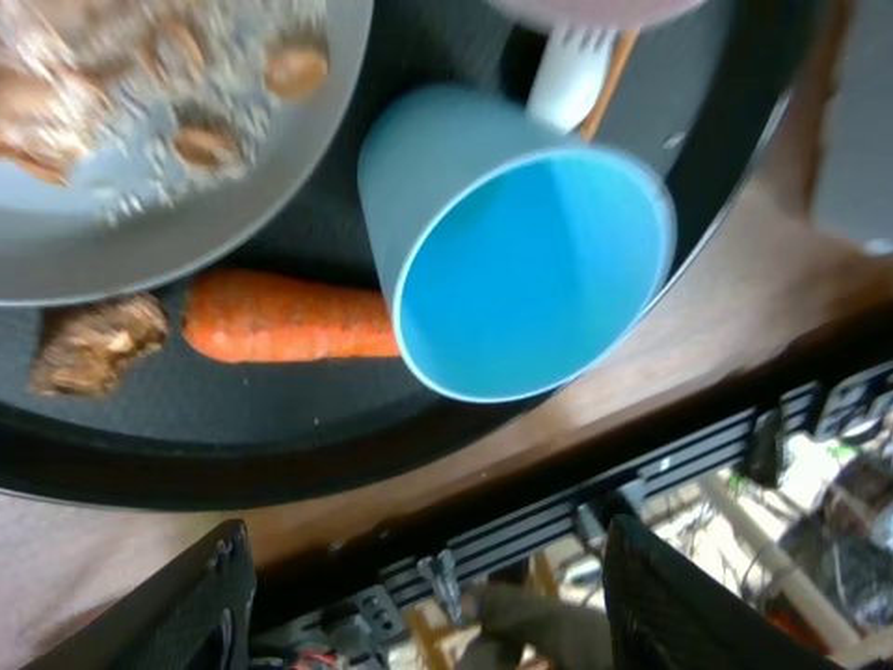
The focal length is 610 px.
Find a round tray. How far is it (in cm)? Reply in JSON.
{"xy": [214, 436], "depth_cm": 26.5}
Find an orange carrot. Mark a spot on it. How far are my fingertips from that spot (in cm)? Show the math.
Where the fingertips would meet: at (427, 550), depth ≈ 9.5 cm
Orange carrot: at (265, 317), depth ≈ 20.0 cm
Forward = object depth - fingertip depth = 20.0 - 9.5 = 10.5 cm
Right of the fingertips ≈ -5.5 cm
Down from the fingertips ≈ -4.0 cm
Total distance = √(forward² + right² + down²) = √(10.5² + (-5.5)² + (-4.0)²) = 12.5 cm
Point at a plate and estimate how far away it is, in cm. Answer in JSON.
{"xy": [8, 242], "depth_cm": 18.0}
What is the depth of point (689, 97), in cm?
23.5
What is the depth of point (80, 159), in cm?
17.4
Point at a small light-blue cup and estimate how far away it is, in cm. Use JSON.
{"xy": [519, 220], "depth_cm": 19.7}
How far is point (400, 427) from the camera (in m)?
0.298
